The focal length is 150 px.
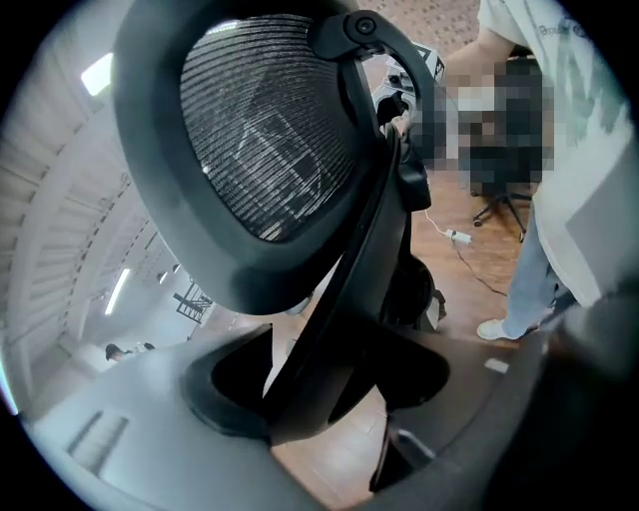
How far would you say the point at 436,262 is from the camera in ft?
3.27

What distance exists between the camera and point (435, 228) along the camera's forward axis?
114.8 centimetres

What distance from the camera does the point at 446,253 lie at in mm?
972

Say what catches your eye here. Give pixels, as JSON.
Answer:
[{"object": "black frame strut", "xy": [358, 290]}]
